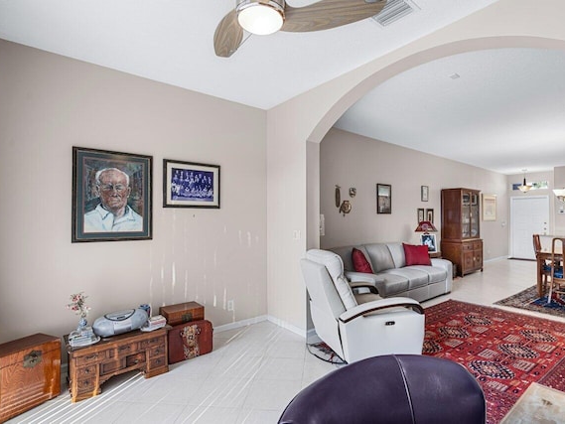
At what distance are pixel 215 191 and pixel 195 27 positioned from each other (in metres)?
1.71

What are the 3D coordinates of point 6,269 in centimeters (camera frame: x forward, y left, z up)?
(251, 211, -44)

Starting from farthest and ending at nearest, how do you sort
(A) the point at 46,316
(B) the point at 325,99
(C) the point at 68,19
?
(B) the point at 325,99 > (A) the point at 46,316 > (C) the point at 68,19

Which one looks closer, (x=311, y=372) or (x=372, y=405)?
(x=372, y=405)

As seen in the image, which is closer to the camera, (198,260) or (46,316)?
(46,316)

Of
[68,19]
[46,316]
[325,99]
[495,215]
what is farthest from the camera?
[495,215]

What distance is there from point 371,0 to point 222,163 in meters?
2.53

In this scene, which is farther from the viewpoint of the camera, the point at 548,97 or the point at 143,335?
the point at 548,97

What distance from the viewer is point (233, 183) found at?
379 cm

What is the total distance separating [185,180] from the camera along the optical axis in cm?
343

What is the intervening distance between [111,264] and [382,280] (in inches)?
124

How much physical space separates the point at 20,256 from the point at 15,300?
13.3 inches

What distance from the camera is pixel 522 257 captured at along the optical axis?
946 centimetres

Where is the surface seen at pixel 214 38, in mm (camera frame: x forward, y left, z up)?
(1868, 390, 1010)

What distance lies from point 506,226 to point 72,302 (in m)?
11.1

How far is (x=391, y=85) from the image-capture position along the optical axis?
336 centimetres

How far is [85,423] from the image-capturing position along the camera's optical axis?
2093 mm

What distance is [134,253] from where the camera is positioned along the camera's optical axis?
3112mm

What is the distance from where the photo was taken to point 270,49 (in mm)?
2600

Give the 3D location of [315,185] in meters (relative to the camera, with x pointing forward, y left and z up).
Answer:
(3.56, -0.37, 0.30)

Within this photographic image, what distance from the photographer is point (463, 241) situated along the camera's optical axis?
668 cm

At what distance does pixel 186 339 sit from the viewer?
296cm

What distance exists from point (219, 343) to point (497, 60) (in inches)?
149
